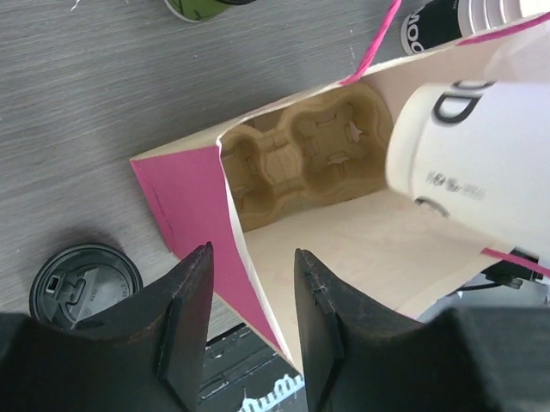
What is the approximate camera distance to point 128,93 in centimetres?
35.5

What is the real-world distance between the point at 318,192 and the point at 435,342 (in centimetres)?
36.5

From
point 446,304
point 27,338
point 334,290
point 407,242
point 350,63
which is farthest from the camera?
point 446,304

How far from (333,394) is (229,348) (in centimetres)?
39.9

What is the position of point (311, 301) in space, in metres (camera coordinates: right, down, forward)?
(0.009, 0.025, 0.098)

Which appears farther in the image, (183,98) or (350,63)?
(350,63)

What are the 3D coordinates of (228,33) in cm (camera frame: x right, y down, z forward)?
(-5.0, -18.5, 39.5)

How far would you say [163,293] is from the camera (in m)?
0.093

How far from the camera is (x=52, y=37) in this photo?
320mm

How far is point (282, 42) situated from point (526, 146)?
33.6 cm

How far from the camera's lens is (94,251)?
0.327 metres

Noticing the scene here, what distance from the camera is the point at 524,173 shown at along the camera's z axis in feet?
0.488

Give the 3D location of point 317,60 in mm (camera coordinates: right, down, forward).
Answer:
(51, -177, 454)

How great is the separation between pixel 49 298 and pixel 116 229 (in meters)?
0.087

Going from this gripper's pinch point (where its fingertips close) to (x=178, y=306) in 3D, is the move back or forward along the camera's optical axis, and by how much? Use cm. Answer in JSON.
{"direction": "back", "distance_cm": 6.5}

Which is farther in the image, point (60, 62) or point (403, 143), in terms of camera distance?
point (60, 62)

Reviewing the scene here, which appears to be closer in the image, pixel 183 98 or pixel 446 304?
pixel 183 98

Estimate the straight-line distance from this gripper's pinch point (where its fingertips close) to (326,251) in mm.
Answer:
146

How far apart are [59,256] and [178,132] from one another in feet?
0.540

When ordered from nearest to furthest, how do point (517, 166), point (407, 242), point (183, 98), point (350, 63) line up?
1. point (517, 166)
2. point (407, 242)
3. point (183, 98)
4. point (350, 63)

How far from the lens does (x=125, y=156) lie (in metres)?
0.362

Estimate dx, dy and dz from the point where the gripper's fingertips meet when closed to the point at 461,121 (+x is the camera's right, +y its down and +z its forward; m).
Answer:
(0.092, -0.056, 0.020)

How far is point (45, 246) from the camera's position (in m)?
0.338

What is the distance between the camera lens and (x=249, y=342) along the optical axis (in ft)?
1.502

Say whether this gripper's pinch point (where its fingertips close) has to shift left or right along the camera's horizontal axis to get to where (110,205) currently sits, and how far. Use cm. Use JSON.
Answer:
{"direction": "left", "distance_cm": 15.4}

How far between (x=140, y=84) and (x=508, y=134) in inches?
12.60

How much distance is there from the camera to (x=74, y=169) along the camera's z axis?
341mm
